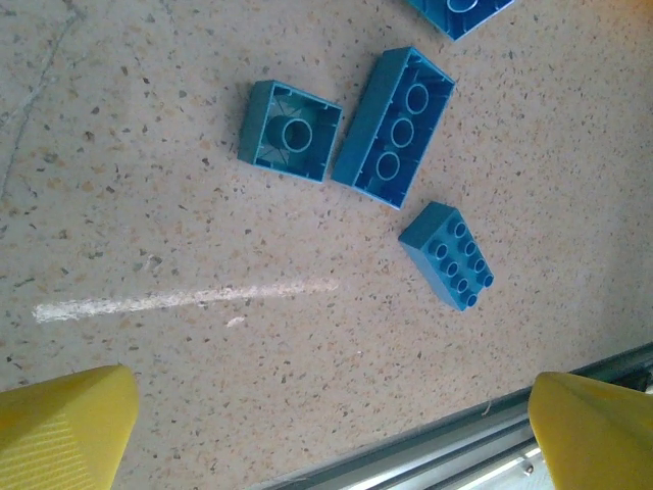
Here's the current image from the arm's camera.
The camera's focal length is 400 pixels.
Check this for me: is the blue lego @ (439,242) narrower than 8 cm? (Y/N) Answer: Y
Quick check: is the blue brick @ (409,91) more than 8.9 cm wide? (Y/N) Answer: N
The spot occupied by the blue brick @ (409,91) is where the blue lego @ (439,242) needs to end up; what move in the camera's left/right, up/down and forward/back directions gets it there? Answer: Left 2.3 cm, then up 6.5 cm, then back 3.8 cm
